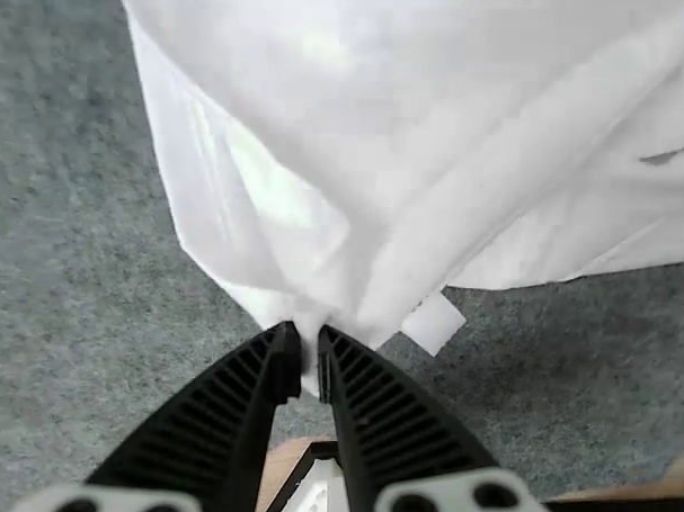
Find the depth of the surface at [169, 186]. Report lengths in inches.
7.1 inches or so.

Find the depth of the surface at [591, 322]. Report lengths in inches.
9.0 inches or so.

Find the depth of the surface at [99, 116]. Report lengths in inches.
7.0 inches or so.

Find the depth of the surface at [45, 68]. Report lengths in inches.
6.7 inches or so.

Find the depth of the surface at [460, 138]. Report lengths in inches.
6.6 inches or so.

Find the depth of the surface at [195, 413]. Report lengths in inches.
3.8 inches or so.

